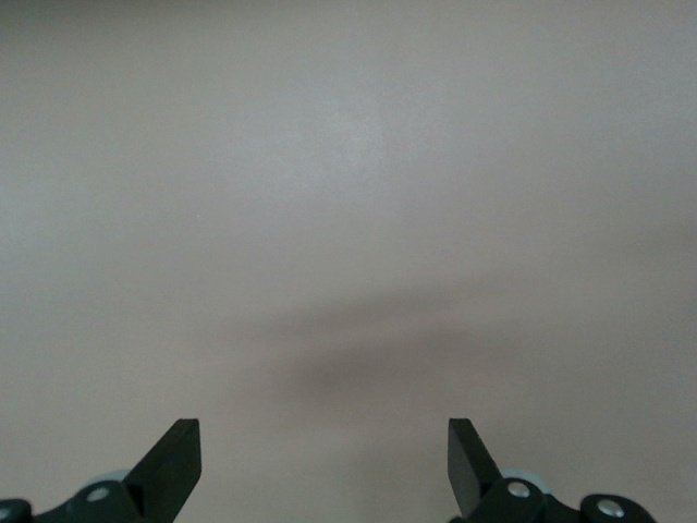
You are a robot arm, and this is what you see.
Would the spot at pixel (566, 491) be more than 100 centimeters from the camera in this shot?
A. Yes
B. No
B.
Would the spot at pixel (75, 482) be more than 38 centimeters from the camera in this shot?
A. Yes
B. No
A.
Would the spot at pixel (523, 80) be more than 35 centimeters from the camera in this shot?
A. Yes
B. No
A.
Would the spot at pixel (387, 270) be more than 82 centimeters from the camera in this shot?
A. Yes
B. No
B.
